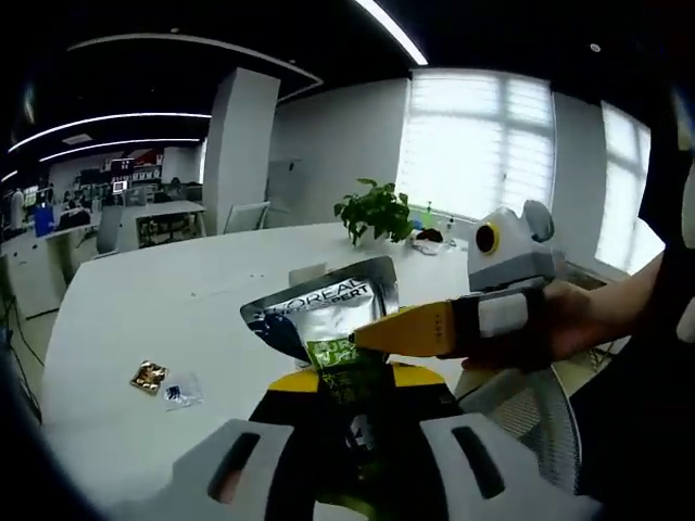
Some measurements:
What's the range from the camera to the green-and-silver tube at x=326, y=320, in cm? 12 cm
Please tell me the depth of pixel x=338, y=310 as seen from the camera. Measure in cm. 12 cm
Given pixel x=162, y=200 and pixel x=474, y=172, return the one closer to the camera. pixel x=474, y=172
